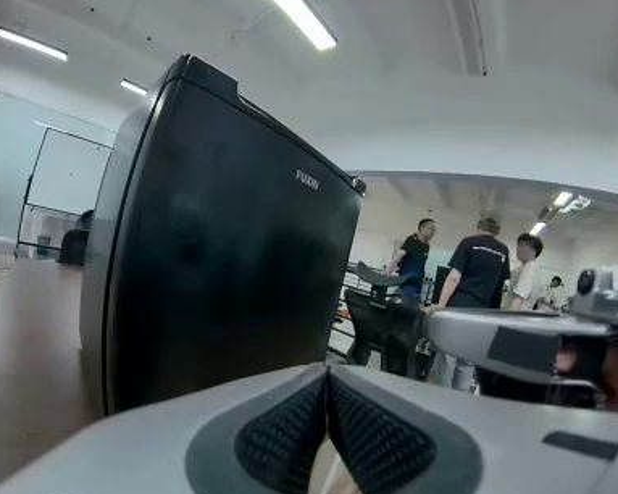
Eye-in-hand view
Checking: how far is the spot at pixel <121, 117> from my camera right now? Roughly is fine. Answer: 3.54 meters
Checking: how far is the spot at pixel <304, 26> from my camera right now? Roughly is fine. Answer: 1.59 meters
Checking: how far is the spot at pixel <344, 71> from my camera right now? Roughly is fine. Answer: 3.09 meters
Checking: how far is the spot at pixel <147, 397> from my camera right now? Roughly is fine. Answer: 0.22 meters
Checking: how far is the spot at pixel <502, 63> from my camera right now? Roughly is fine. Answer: 1.80 meters
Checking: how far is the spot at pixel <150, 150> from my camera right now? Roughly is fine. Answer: 0.20 meters
